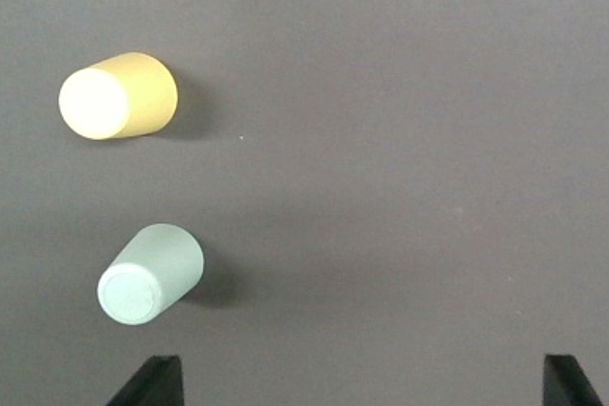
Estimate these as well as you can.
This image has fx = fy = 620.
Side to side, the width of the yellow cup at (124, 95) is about 10 centimetres.
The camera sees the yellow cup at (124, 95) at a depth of 49 centimetres.
